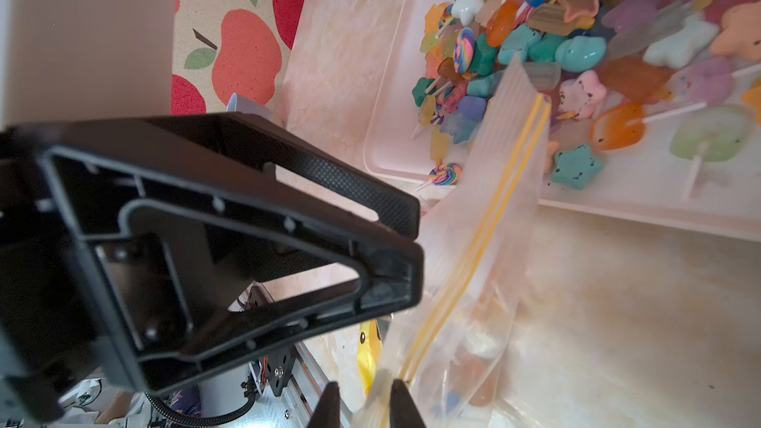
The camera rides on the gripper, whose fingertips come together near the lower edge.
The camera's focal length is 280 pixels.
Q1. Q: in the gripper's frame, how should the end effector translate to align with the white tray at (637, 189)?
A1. 5.5 inches to the right and 1.8 inches up

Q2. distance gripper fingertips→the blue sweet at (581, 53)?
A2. 7.6 inches

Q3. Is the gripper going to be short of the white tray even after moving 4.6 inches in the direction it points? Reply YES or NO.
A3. NO

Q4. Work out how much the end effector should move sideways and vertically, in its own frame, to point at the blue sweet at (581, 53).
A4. 4.6 inches to the right and 4.1 inches up

